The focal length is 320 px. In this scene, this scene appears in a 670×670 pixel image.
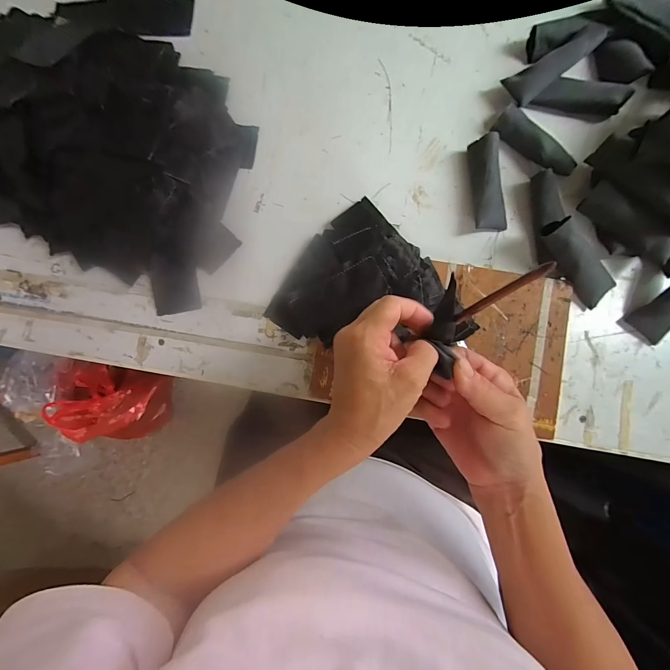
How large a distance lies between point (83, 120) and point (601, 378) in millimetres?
640

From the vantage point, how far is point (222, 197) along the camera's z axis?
38.8 cm

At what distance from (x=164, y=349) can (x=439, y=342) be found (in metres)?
0.319

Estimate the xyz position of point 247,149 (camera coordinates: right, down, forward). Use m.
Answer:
(-0.109, -0.232, 0.402)

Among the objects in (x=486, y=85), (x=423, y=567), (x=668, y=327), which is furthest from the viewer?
(x=486, y=85)

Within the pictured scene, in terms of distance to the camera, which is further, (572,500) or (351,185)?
(572,500)

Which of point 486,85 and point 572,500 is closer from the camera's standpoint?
point 486,85

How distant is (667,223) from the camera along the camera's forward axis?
0.326 metres

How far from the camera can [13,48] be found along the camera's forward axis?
0.385 metres

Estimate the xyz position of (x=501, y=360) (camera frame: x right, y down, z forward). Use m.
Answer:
(0.186, 0.028, 0.357)

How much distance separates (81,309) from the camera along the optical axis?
397 millimetres

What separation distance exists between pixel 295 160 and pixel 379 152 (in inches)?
4.13

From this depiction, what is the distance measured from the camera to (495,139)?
1.199 ft

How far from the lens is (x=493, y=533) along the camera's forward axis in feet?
0.841

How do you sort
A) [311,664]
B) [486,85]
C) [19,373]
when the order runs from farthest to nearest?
1. [19,373]
2. [486,85]
3. [311,664]

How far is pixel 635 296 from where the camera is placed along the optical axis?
36.5 cm

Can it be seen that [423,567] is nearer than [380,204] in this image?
Yes

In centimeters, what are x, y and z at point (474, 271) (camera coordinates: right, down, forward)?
(16.0, -7.3, 36.8)

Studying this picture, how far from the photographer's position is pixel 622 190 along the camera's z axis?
0.344 m

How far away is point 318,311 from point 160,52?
393 millimetres

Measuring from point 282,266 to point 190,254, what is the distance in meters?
0.108

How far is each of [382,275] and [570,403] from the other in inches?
10.07

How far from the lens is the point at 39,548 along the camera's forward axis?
1195mm
